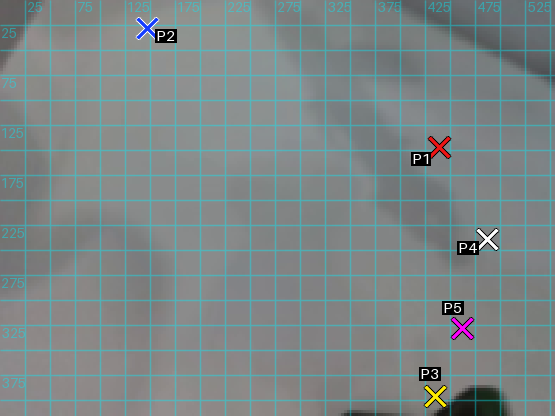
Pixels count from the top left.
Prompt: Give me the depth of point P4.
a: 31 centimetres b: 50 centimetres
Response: b: 50 centimetres

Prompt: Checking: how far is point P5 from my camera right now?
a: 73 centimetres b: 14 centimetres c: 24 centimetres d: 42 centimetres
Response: d: 42 centimetres

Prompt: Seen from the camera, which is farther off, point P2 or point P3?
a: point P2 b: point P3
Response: a: point P2

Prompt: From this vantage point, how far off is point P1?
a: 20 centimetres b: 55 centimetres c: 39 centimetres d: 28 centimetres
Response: b: 55 centimetres

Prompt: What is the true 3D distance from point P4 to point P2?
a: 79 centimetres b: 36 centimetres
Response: b: 36 centimetres

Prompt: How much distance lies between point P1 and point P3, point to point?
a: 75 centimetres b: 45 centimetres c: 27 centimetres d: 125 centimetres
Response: c: 27 centimetres

